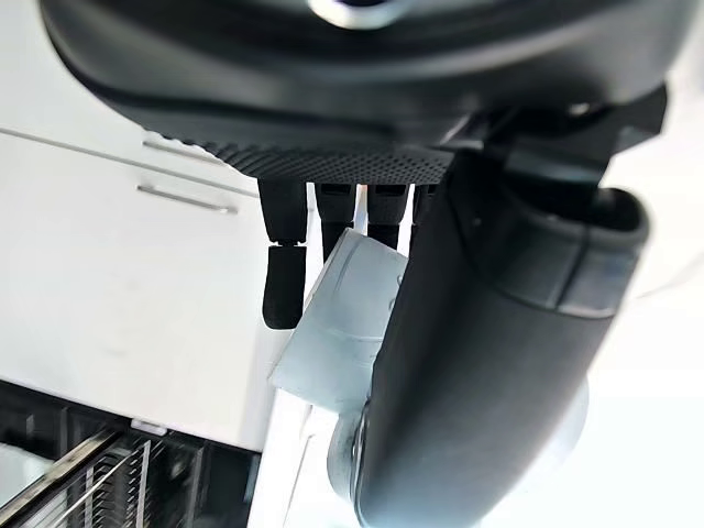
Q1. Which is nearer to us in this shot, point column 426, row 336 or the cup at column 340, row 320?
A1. point column 426, row 336

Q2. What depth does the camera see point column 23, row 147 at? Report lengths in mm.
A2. 488 mm

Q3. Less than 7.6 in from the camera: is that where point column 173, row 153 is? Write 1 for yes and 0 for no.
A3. 0

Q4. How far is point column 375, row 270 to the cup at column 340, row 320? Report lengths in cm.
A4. 2 cm

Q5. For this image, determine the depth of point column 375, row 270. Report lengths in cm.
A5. 12 cm

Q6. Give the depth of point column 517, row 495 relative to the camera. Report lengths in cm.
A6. 8 cm

